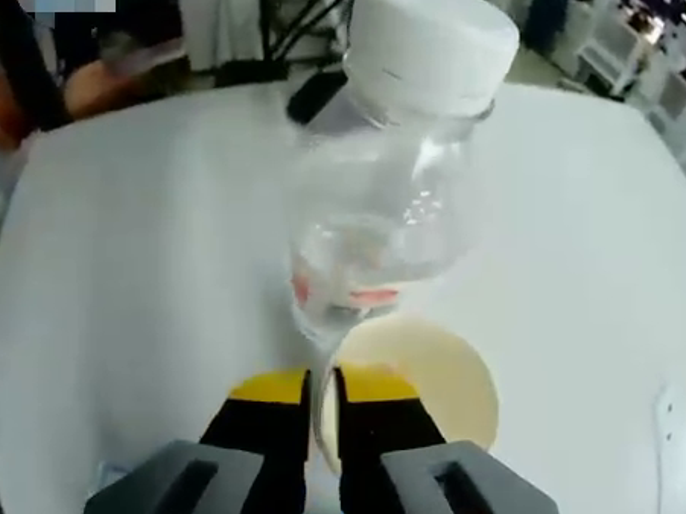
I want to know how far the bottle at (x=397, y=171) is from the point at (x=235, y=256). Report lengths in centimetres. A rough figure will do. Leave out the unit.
16
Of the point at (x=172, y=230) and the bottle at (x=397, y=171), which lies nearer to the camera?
bottle at (x=397, y=171)
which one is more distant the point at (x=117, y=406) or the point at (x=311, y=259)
point at (x=117, y=406)
